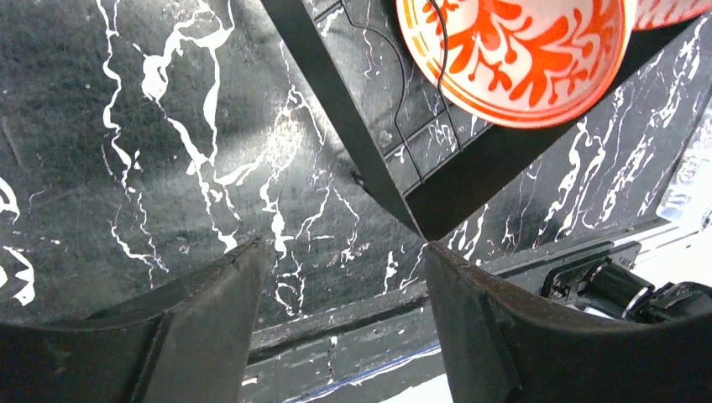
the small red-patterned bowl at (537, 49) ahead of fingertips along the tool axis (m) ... 0.11
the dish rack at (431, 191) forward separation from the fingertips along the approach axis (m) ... 0.08
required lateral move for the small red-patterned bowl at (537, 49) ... right
